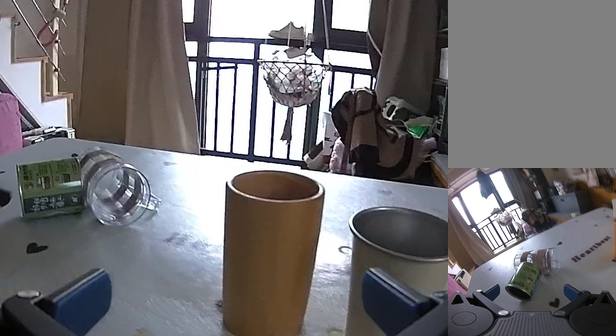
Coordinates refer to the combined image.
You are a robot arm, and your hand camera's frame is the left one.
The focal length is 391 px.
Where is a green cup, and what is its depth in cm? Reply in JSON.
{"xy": [51, 187], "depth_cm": 42.7}
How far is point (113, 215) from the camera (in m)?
0.465
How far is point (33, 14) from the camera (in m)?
1.750
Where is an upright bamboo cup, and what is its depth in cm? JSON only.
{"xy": [271, 258], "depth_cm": 25.4}
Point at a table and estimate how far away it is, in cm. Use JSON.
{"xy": [179, 190], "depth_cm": 58.3}
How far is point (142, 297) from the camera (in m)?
0.322
